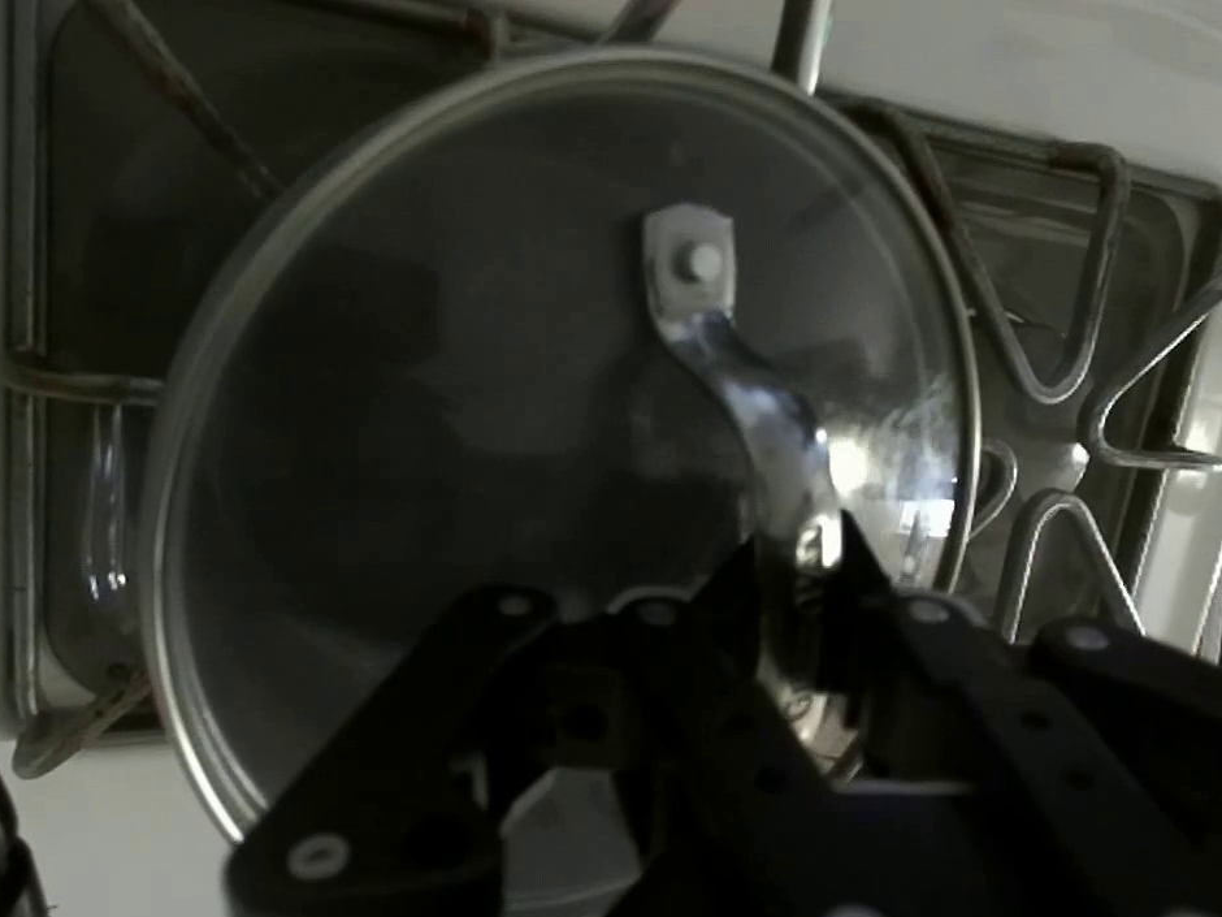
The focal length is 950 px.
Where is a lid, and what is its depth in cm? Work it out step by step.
Position in the image: (443, 431)
Edge pixels: (147, 528), (940, 249)
Size in the image = sqrt((940 - 147)^2 + (528 - 249)^2) = 841 px
True size: about 15.0 cm
Depth = focal length * true size / size in the image = 950 * 15.0 / 841 = 16.9 cm
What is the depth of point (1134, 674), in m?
0.11
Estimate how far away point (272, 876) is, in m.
0.08
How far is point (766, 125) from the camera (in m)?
0.17
